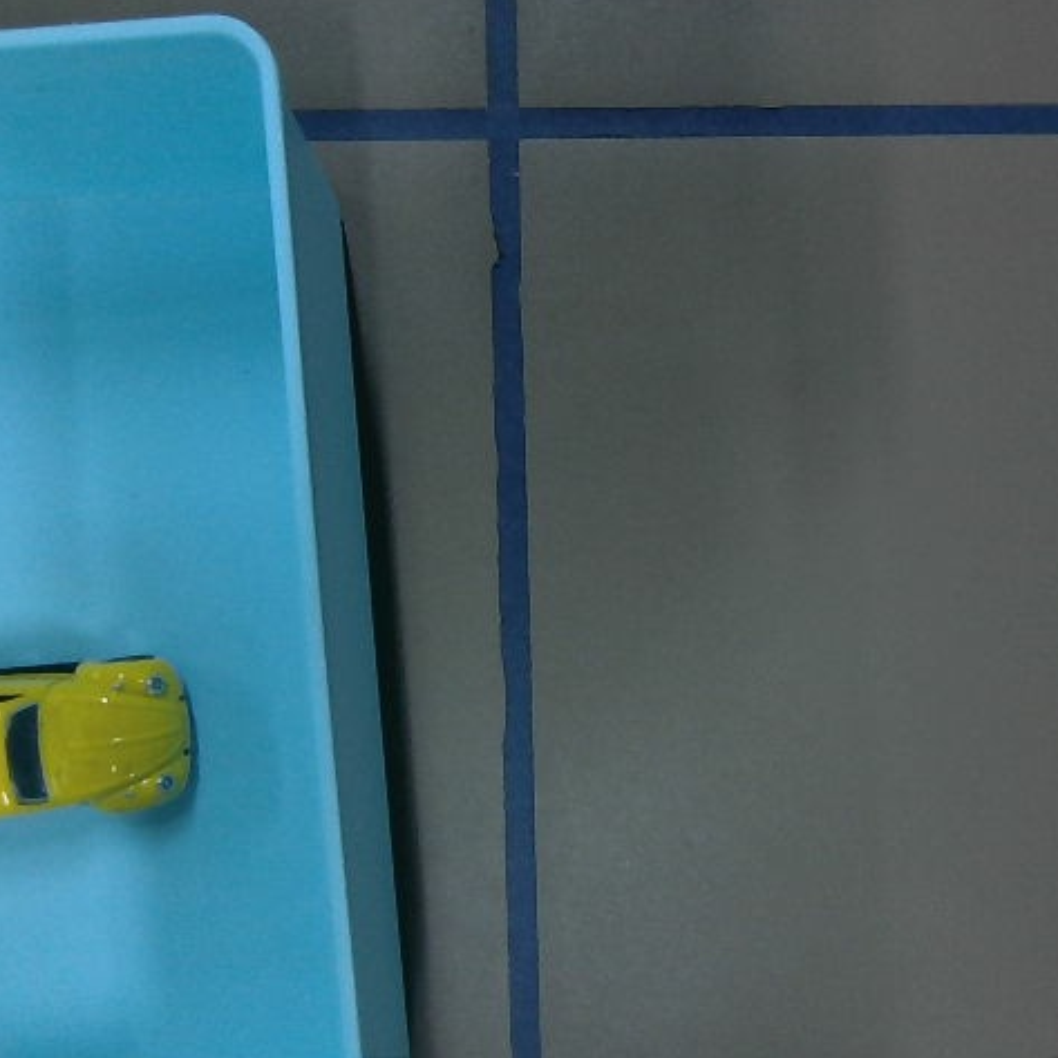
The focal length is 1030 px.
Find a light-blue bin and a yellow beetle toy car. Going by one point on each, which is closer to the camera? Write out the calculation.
Light-blue bin: at (296, 435), depth ~ 25.0 cm
Yellow beetle toy car: at (57, 743), depth ~ 31.8 cm
Depths: 25.0 < 31.8
Answer: light-blue bin
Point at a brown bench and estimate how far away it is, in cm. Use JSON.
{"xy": [918, 613], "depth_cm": 35.7}
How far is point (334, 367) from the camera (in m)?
0.30
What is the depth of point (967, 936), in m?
0.36
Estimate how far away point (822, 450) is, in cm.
35.4
